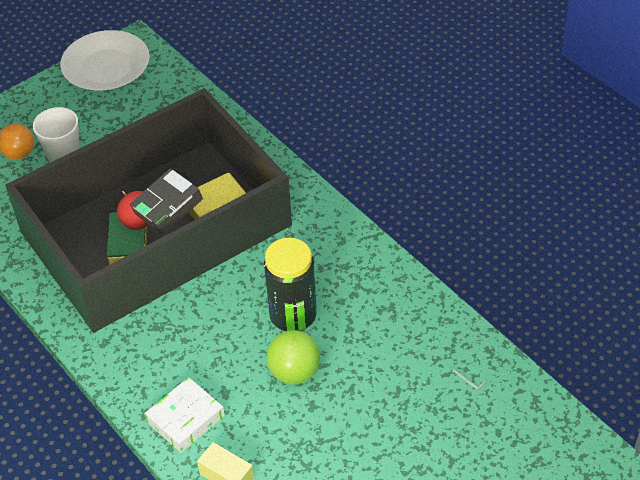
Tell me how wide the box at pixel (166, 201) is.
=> 0.1 meters.
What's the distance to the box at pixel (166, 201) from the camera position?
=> 2.0 meters.
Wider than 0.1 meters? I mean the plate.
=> Yes.
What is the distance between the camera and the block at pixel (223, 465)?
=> 1.8 meters.
